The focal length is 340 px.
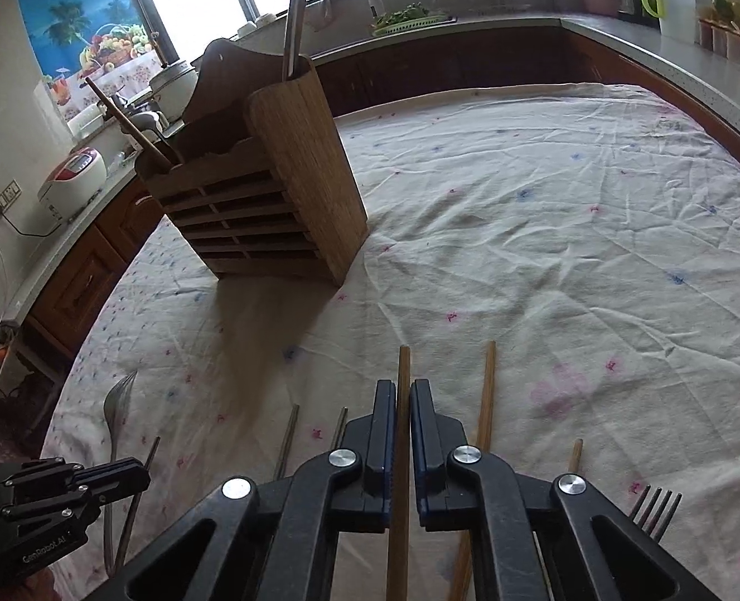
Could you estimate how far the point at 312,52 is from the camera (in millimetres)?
1372

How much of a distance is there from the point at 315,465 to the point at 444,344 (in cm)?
11.9

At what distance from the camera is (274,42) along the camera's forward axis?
1.37 m

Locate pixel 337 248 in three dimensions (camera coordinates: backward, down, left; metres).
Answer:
(-0.229, -0.034, 0.022)

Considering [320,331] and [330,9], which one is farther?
[330,9]

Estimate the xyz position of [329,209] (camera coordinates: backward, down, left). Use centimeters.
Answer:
(-21.4, -5.8, 2.6)

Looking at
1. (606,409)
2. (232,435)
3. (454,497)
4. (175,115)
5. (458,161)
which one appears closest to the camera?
(454,497)

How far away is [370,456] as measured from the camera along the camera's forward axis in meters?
0.08

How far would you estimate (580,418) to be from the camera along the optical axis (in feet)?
0.42

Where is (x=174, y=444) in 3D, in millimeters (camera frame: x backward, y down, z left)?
(-192, 96, 135)

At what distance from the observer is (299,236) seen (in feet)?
0.69

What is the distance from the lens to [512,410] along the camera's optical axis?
14.3 centimetres

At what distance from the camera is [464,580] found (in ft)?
0.33

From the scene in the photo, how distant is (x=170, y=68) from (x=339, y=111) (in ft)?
3.45

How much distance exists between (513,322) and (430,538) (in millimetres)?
117

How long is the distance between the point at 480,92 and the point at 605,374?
1.306 ft

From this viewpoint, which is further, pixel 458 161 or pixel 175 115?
pixel 175 115

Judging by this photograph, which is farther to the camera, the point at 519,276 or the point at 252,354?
the point at 252,354

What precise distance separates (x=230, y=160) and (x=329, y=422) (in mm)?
154

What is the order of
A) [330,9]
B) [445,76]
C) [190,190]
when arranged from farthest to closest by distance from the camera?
[330,9] > [445,76] > [190,190]

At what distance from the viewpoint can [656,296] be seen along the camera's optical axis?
0.14 m

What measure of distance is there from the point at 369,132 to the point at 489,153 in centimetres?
17.5

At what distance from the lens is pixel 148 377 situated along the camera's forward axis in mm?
244
